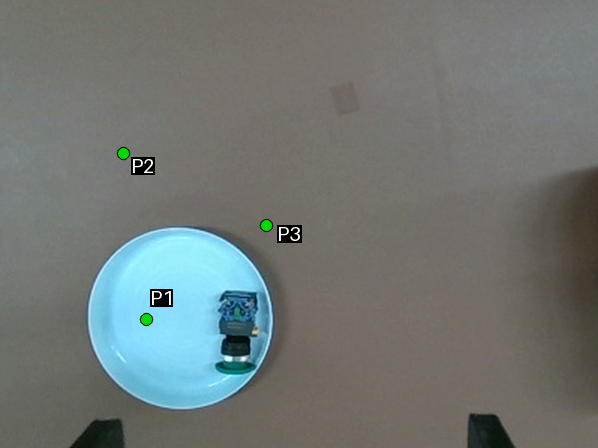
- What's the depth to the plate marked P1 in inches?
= 24.1
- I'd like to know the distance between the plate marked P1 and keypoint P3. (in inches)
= 6.2
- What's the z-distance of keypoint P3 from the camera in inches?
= 23.5
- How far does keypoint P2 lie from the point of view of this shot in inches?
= 23.6
